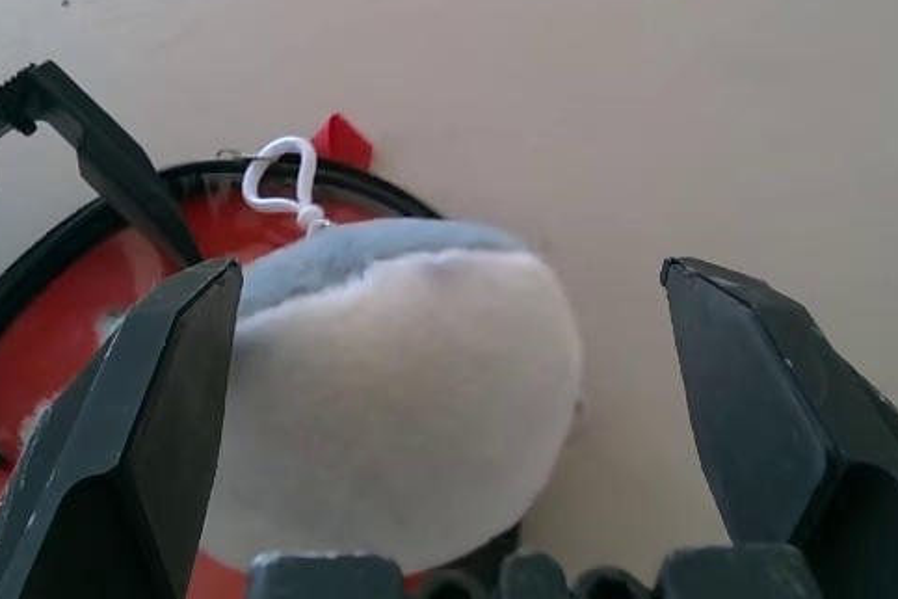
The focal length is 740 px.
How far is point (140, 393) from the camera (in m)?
0.083
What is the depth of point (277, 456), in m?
0.122
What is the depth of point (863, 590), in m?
0.074
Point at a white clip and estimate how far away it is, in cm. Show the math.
Location: (311, 214)
Edges: (244, 195), (314, 182)
Span in pixels = √((314 − 244)² + (195 − 182)²) = 71 px
Real span ≈ 2.5 cm
Distance = focal length × real span / span in pixels = 740 × 2.5 / 71 = 26.1 cm
